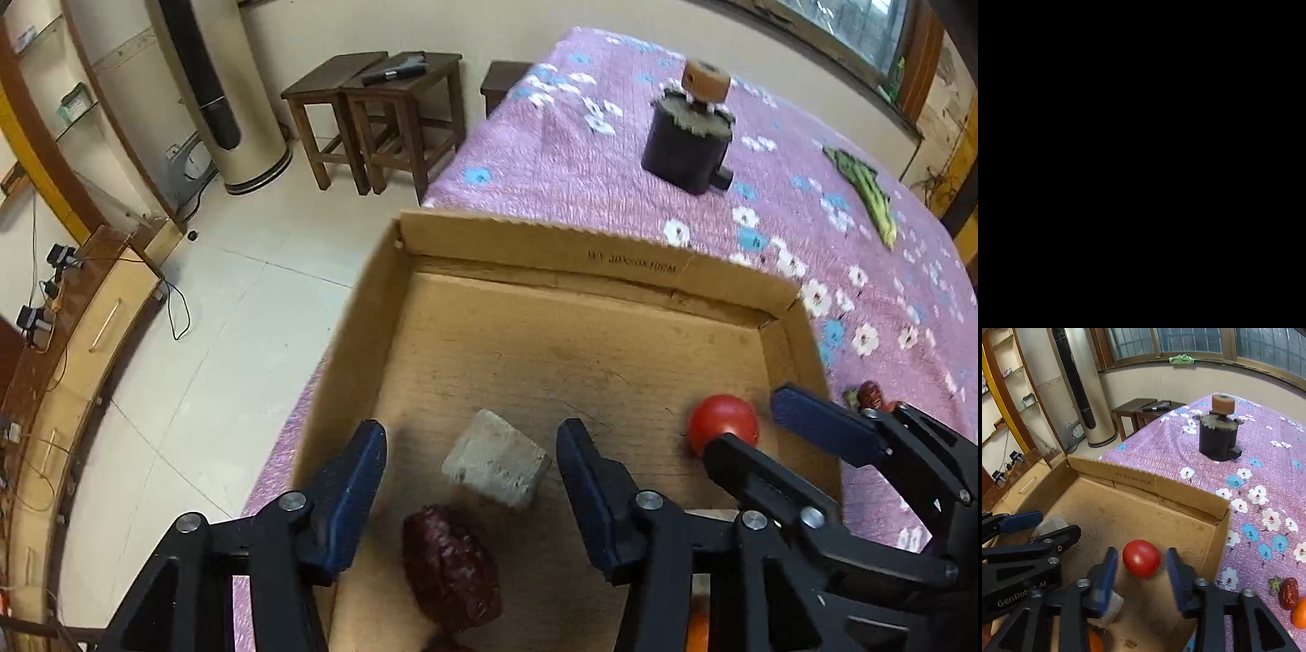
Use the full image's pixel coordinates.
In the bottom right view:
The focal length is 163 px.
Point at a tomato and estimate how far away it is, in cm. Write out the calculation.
Position in the image: (1141, 558)
Edges: (1129, 572), (1153, 544)
Size in pixels = sqrt((1153 - 1129)^2 + (572 - 544)^2) = 37 px
Real size ≈ 2.9 cm
Depth = focal length * real size / size in pixels = 163 * 2.9 / 37 = 12.8 cm
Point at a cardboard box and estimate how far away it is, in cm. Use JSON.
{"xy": [1136, 484], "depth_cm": 16.9}
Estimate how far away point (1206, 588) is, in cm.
6.9
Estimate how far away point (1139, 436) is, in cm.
27.1
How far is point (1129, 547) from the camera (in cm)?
12.5
